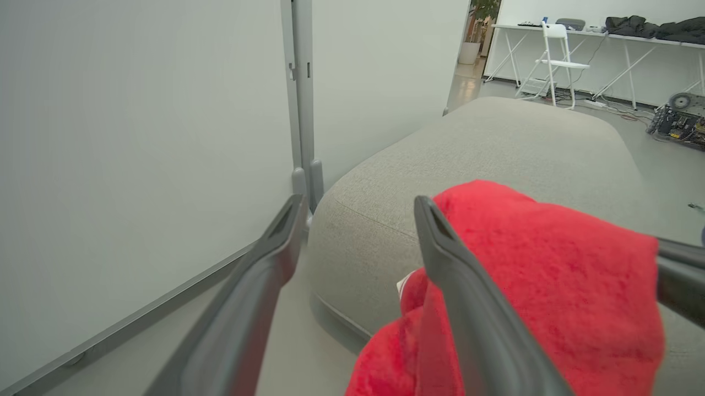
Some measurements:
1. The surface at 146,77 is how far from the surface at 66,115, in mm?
About 116 mm
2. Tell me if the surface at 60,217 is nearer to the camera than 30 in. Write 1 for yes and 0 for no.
1
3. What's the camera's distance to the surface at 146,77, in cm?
About 39.7 cm
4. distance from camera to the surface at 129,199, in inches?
About 17.2 in
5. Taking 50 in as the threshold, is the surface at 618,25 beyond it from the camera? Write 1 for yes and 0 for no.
1
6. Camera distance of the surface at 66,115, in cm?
About 33.9 cm
